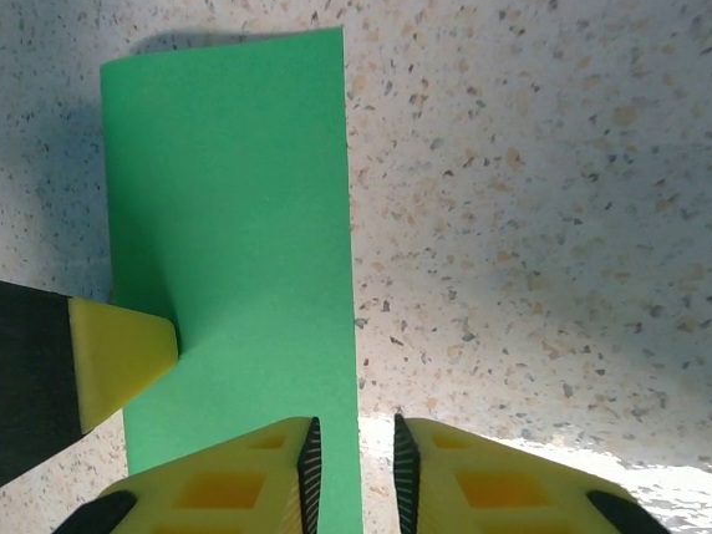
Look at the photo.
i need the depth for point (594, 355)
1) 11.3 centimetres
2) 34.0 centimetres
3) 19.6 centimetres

1)

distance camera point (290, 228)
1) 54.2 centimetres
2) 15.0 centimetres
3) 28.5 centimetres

2)

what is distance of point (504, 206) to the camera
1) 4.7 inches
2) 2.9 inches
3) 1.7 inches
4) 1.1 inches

1)

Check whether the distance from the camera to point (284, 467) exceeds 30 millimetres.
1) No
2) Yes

2)

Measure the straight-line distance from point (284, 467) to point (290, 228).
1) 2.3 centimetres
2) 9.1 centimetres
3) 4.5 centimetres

2)

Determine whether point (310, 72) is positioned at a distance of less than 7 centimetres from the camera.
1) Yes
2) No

2)

